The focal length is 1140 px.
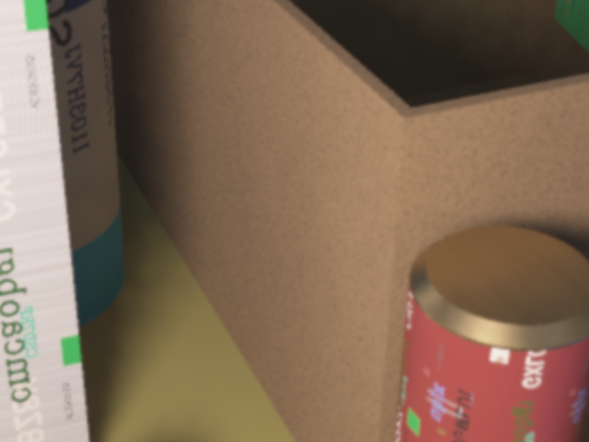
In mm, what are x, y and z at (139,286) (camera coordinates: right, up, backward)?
(-71, -30, -519)

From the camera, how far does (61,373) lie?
1.272ft

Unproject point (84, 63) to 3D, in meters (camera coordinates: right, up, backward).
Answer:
(-0.081, 0.061, -0.437)

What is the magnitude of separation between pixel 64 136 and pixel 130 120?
0.13 m

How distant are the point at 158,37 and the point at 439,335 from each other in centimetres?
25.1

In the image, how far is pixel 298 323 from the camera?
0.41m

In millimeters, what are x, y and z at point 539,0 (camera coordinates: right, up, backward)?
(147, 132, -682)

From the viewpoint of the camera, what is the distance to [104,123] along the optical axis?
1.520 ft

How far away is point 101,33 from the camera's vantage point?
0.45 meters

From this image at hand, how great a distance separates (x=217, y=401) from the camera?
1.496ft

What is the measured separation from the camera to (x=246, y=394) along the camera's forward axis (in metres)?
0.46

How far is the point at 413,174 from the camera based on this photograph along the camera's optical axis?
310mm

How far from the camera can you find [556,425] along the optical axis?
0.30m

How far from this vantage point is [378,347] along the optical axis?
0.35m
